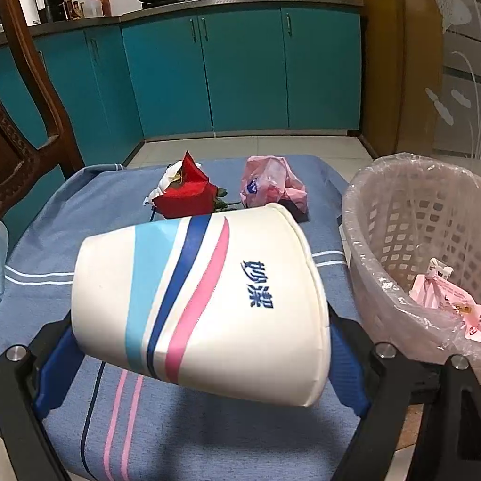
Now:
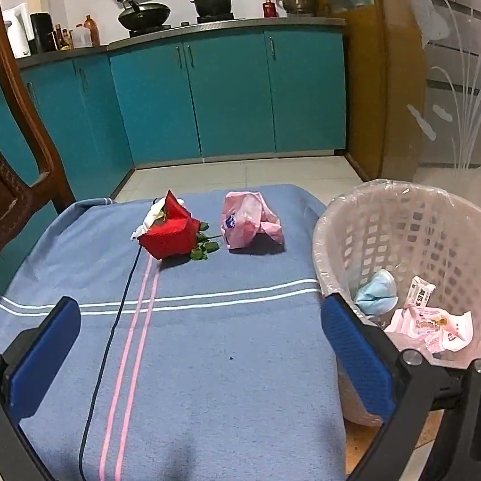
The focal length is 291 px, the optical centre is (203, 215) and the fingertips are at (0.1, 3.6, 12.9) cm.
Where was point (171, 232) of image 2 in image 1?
[189, 196]
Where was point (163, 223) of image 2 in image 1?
[179, 185]
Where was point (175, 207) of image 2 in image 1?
[192, 170]
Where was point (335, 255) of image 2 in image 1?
[363, 225]
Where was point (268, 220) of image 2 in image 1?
[292, 186]
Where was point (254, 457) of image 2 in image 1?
[279, 445]
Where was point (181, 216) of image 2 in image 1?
[199, 178]
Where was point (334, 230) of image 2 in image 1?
[362, 200]
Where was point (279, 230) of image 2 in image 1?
[304, 197]
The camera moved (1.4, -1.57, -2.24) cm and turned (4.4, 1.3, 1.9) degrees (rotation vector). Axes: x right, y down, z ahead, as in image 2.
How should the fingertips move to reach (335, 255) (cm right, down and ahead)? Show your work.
Match in image 1: (363, 225)
Lens distortion: too large to triangulate
Depth by eye ~ 27.4 cm
Right of the camera ~ 13.5 cm
Down from the camera ~ 4.0 cm
From the fingertips = (right, down, depth) - fingertips = (13.5, 4.0, 27.4) - (0.1, 3.6, 12.9) = (13.4, 0.4, 14.5) cm
Between the fingers? no
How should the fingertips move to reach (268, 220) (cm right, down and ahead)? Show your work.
Match in image 1: (292, 186)
Lens distortion: too large to triangulate
Depth by eye ~ 32.0 cm
Right of the camera ~ 7.3 cm
Down from the camera ~ 0.5 cm
From the fingertips = (right, down, depth) - fingertips = (7.3, 0.5, 32.0) - (0.1, 3.6, 12.9) = (7.2, -3.1, 19.1) cm
Between the fingers? no
